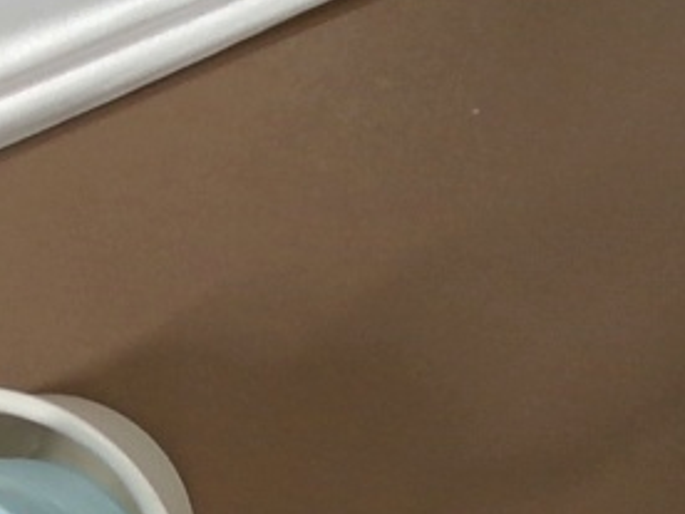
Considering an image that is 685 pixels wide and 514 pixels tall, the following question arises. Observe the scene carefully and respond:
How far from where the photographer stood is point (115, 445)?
0.201 meters

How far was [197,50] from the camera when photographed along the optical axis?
28.2 cm

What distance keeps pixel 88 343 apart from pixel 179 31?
0.310 feet

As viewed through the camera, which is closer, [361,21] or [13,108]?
[13,108]

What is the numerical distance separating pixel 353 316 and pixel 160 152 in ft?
0.246

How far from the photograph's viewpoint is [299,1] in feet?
0.930

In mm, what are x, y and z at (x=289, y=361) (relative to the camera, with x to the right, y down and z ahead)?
(-16, 31, 280)

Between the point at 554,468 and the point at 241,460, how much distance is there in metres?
0.090

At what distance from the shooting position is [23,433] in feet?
0.782

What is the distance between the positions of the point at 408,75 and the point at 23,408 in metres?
0.154

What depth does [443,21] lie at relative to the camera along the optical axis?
0.295 meters

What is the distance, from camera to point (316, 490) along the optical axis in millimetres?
277

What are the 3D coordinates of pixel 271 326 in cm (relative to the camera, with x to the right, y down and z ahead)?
(-2.1, 2.0, 28.1)

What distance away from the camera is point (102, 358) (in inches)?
10.87

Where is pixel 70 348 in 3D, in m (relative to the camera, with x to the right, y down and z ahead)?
(-0.080, 0.027, 0.276)

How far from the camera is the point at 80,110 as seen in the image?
0.281 meters

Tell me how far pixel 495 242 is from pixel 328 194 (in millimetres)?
50

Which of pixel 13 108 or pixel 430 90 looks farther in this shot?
pixel 430 90

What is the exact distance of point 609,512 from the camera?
0.283 metres

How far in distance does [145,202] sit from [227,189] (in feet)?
0.080
